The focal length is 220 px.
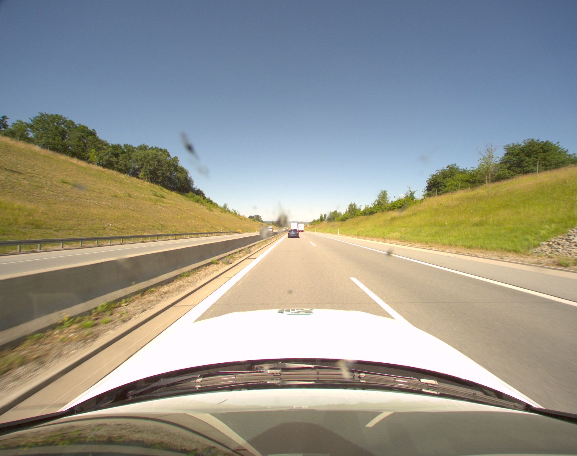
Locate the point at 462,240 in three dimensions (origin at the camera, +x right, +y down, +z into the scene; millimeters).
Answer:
(11651, 901, 14805)

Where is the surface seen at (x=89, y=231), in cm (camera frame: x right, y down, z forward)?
(-2008, 51, 2139)

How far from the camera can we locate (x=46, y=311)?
3.09 m

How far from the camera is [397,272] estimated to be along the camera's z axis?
7254 millimetres

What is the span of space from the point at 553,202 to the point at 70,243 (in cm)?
3481

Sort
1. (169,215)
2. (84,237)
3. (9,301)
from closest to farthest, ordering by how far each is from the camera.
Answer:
(9,301)
(84,237)
(169,215)

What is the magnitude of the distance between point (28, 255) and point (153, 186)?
72539mm

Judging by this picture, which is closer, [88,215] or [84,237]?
[84,237]

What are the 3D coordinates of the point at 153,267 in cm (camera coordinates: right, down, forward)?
(-355, 104, 553)

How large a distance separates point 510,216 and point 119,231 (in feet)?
118

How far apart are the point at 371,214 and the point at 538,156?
94.2 ft

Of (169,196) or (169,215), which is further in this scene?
(169,196)

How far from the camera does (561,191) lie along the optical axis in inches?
566

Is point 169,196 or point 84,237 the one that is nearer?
point 84,237

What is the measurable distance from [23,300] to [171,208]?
186ft

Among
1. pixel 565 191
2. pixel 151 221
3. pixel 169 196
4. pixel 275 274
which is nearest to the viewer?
pixel 275 274

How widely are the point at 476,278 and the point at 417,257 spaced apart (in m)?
4.70

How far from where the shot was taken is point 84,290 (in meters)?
3.72

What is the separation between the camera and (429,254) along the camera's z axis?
38.7 feet

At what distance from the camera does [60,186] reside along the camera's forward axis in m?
29.1

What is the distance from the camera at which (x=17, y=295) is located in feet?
9.36

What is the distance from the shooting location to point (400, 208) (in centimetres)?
4008

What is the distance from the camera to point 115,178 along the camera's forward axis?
54882 millimetres
